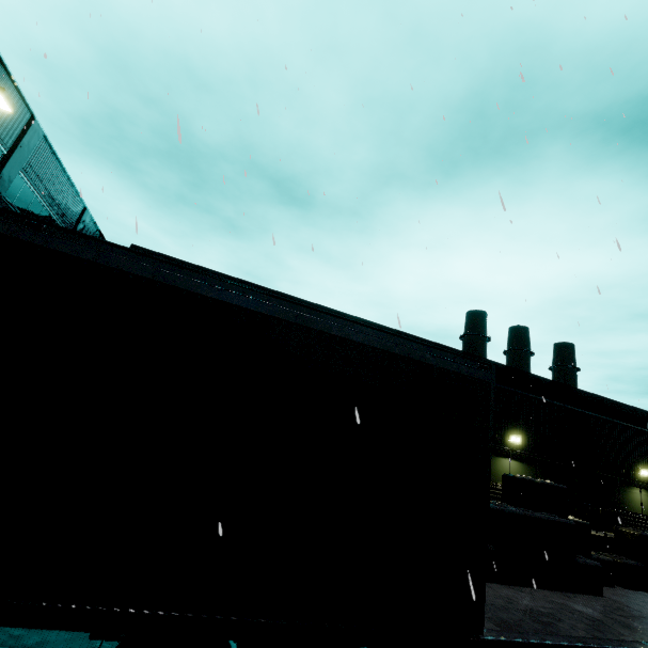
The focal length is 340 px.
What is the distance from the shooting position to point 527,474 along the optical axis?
47.8 ft

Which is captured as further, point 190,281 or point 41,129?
point 41,129

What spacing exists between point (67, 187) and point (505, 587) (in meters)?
29.6

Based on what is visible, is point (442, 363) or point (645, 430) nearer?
point (442, 363)

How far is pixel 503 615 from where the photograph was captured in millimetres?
6784

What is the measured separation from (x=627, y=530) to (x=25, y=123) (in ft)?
105

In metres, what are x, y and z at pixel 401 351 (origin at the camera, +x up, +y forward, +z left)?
(-0.32, 3.79, -0.87)

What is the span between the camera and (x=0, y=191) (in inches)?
662

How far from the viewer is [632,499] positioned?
16.1 m

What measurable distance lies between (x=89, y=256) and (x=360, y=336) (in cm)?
265

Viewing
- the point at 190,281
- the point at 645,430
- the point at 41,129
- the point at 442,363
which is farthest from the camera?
the point at 41,129

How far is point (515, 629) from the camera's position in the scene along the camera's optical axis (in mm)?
6238

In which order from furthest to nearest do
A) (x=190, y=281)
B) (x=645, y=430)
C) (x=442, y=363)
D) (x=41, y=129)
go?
(x=41, y=129) > (x=645, y=430) > (x=442, y=363) > (x=190, y=281)

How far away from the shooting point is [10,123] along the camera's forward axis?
1648 cm

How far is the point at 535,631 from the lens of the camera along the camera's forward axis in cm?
633

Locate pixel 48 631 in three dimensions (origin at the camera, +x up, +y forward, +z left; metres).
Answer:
(-3.61, 4.00, 3.23)

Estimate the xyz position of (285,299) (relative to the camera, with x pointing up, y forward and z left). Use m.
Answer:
(0.25, 3.54, 0.40)

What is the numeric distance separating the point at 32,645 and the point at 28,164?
889 inches

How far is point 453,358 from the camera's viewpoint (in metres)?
4.05

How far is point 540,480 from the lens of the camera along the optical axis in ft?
37.3

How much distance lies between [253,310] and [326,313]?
2.53 ft

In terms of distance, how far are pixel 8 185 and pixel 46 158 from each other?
3497mm

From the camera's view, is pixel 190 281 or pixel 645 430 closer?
pixel 190 281
